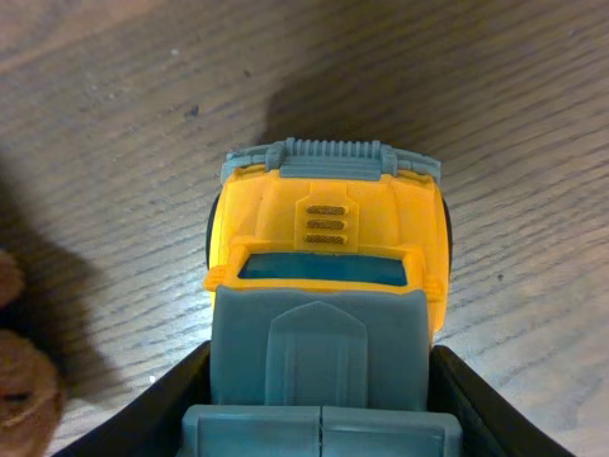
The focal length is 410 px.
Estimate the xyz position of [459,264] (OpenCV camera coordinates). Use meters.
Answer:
(0.052, 0.012, 0.136)

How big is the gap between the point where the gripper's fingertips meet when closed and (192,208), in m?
0.074

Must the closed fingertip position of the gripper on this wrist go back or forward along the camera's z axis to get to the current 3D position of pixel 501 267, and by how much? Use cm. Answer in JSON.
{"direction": "forward", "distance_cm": 4.0}

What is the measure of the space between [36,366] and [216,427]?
111 millimetres

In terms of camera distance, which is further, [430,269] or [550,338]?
[550,338]

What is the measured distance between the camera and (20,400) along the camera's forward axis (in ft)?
0.443

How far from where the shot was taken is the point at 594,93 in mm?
117

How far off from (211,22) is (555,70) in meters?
0.103

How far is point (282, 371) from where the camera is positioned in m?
0.076

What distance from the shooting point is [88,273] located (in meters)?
0.151

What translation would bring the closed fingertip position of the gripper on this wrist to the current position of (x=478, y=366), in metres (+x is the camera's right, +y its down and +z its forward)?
(0.059, 0.015, 0.050)

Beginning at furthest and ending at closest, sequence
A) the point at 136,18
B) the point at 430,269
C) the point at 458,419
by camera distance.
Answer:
1. the point at 136,18
2. the point at 430,269
3. the point at 458,419

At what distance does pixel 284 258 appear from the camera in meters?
0.089

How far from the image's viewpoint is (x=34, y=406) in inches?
5.46

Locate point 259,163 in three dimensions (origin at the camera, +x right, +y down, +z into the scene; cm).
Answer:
(-1.1, -1.6, 10.2)

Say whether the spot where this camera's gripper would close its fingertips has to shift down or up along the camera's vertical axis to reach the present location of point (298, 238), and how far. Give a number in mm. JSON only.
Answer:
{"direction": "up", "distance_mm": 32}

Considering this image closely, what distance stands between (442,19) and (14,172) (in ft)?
0.483

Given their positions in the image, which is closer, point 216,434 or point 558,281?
point 216,434

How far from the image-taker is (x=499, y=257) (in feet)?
0.438

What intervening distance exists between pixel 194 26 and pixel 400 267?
95 millimetres

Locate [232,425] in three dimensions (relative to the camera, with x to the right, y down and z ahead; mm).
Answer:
(-12, 33, 69)

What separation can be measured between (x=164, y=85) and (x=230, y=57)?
2.3 centimetres

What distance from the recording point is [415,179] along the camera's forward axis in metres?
0.097

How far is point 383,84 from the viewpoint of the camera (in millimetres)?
123

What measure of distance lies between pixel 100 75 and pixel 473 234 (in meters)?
0.130

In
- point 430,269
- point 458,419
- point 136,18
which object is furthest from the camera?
point 136,18

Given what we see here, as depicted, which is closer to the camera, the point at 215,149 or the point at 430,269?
the point at 430,269
